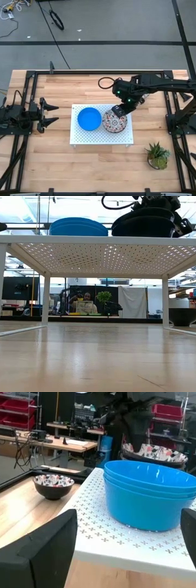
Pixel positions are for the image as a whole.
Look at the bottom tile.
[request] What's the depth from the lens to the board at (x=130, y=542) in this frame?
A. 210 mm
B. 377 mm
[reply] A. 210 mm
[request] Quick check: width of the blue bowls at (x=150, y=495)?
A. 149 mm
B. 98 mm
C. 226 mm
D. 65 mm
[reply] B. 98 mm
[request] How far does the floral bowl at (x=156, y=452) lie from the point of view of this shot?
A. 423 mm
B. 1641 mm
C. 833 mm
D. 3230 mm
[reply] A. 423 mm
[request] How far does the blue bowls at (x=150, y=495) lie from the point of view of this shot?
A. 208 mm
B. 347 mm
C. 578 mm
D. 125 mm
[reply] A. 208 mm
